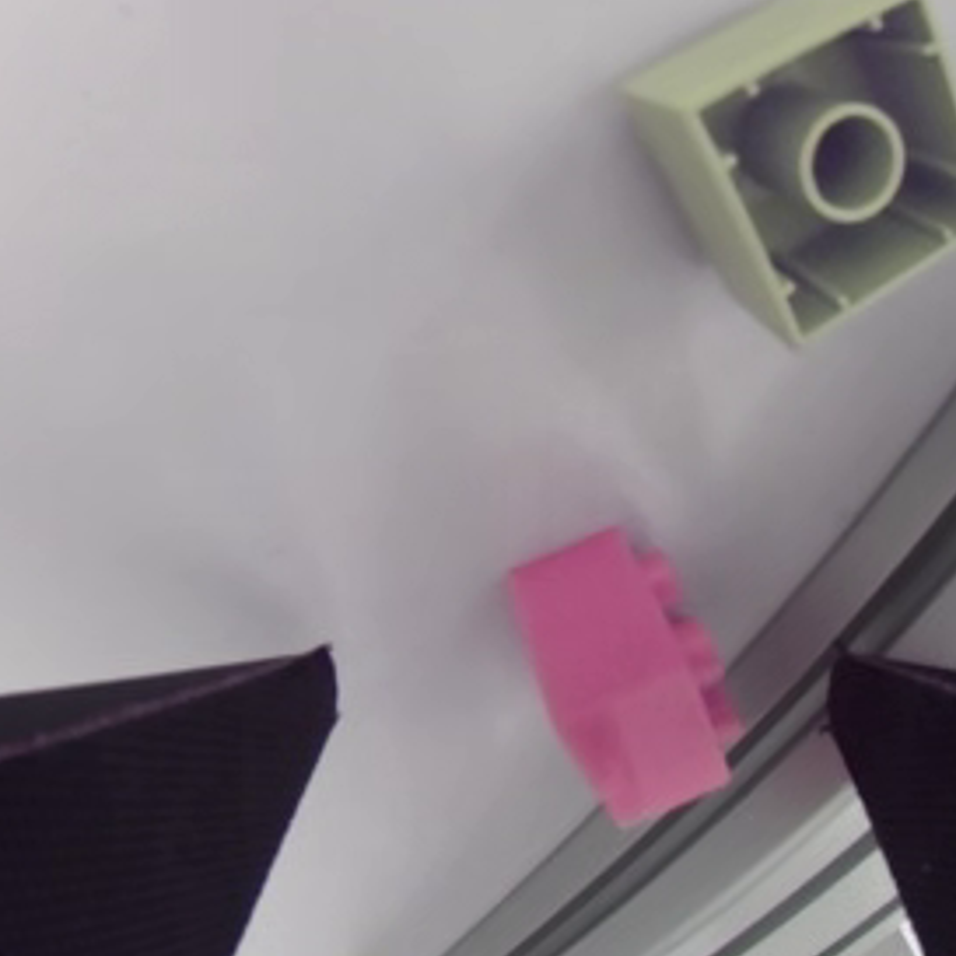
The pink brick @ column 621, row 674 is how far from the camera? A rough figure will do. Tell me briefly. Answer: Along the camera's viewing axis, the pink brick @ column 621, row 674 is 10 centimeters out.
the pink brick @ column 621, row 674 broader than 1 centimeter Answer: yep
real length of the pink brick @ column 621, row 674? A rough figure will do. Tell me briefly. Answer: The length of the pink brick @ column 621, row 674 is about 4 centimeters.
